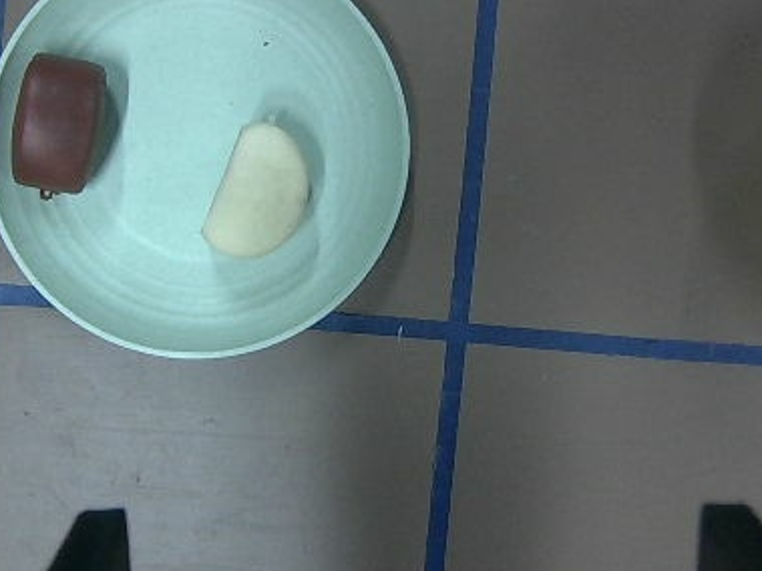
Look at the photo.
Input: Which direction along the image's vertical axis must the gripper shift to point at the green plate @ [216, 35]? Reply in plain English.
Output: Up in the wrist-cam view.
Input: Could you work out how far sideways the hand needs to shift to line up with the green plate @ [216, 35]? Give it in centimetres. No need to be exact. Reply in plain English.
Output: Something like 7 cm left.
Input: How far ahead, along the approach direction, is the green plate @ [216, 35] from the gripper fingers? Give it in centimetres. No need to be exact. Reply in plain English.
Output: 31 cm more.
